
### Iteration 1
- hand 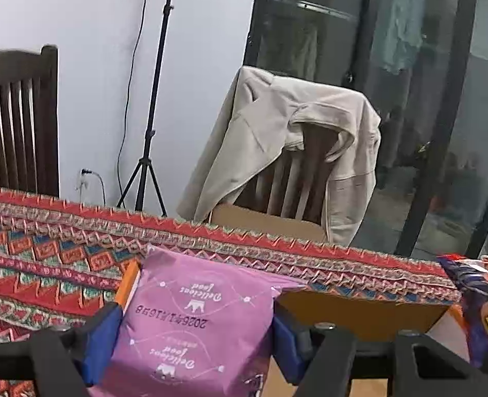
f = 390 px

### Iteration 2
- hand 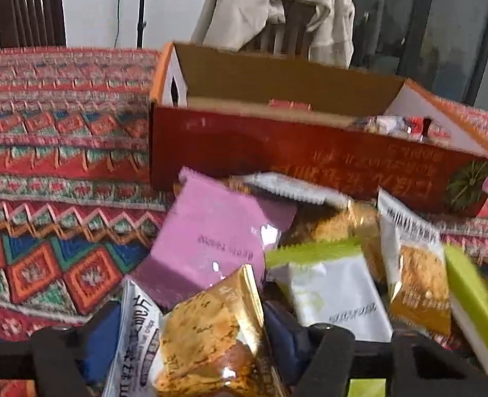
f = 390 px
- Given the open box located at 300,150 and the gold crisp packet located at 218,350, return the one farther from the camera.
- the open box
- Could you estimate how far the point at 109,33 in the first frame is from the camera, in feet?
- roughly 4.3 ft
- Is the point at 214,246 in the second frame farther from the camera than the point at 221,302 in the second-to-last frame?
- yep
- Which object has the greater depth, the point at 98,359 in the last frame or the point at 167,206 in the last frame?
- the point at 167,206 in the last frame
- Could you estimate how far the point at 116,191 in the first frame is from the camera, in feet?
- roughly 5.6 ft
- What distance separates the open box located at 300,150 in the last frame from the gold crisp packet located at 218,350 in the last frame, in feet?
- roughly 0.6 ft
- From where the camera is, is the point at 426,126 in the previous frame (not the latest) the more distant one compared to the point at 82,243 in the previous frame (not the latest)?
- yep
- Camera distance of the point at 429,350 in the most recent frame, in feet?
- roughly 0.3 ft
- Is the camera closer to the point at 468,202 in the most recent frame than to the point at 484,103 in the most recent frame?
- yep
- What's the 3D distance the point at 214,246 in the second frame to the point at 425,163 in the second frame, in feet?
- roughly 0.7 ft
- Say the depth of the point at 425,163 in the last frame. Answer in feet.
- roughly 1.0 ft
